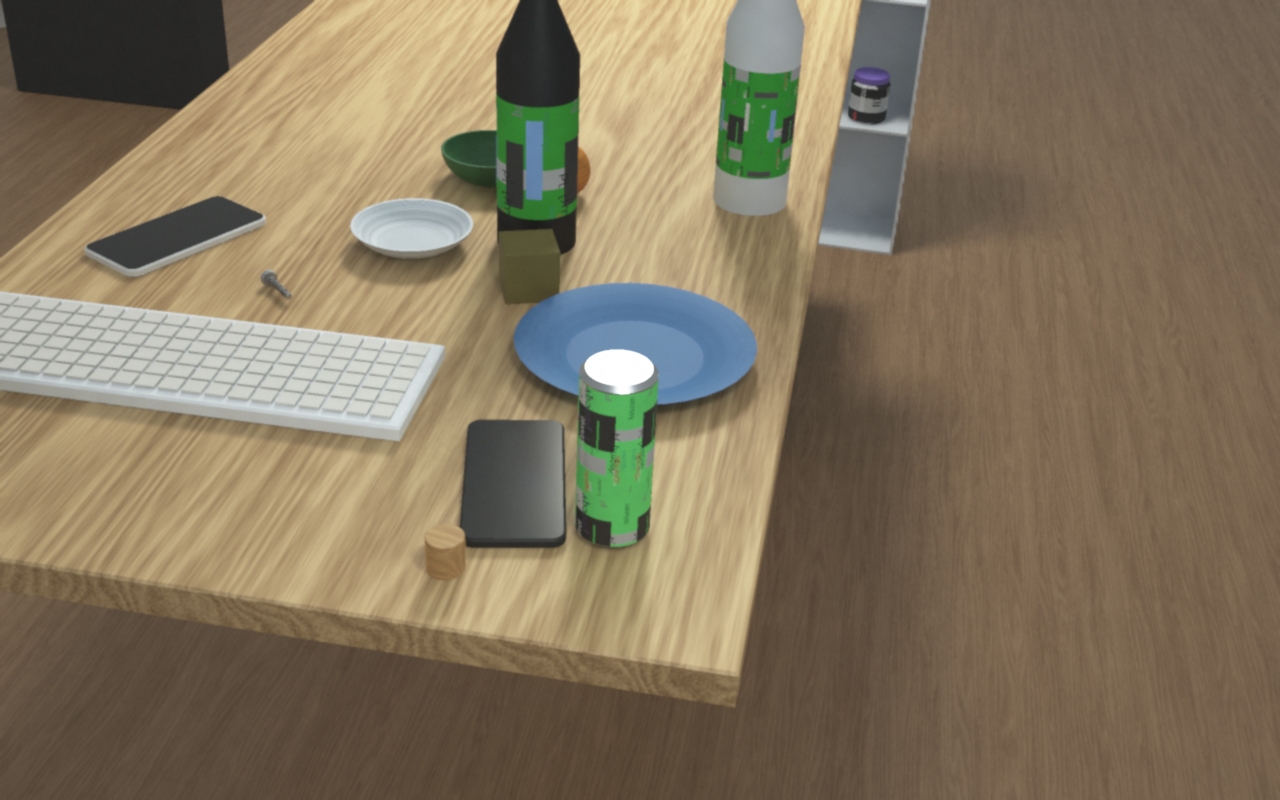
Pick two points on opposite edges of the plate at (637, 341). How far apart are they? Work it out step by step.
Actual size: about 20.3 cm
Edge pixels: (516, 328), (755, 355)
Size in the image = sqrt((755 - 516)^2 + (355 - 328)^2) = 241 px
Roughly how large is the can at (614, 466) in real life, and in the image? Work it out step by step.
Actual size: about 14.0 cm
Edge pixels: (610, 548), (620, 350)
Size in the image = sqrt((620 - 610)^2 + (548 - 350)^2) = 198 px
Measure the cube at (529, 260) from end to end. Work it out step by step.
Actual size: about 6.5 cm
Edge pixels: (529, 230), (529, 302)
Size in the image = 302 - 230 = 72 px
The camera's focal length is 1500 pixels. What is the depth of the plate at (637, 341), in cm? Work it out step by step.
Depth = focal length * actual size / size in the image = 1500 * 20.3 / 241 = 126.3 cm
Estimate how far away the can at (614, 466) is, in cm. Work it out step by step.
Depth = focal length * actual size / size in the image = 1500 * 14.0 / 198 = 106.1 cm
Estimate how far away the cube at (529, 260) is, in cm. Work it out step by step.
Depth = focal length * actual size / size in the image = 1500 * 6.5 / 72 = 135.4 cm
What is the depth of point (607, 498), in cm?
101.7
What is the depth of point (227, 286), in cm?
134.2
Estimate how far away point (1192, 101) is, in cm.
400.9
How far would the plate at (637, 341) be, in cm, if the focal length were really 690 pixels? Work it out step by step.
Depth = focal length * actual size / size in the image = 690 * 20.3 / 241 = 58.1 cm
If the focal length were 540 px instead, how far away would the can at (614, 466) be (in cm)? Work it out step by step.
Depth = focal length * actual size / size in the image = 540 * 14.0 / 198 = 38.2 cm
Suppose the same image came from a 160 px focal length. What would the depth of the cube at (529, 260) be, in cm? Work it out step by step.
Depth = focal length * actual size / size in the image = 160 * 6.5 / 72 = 14.4 cm
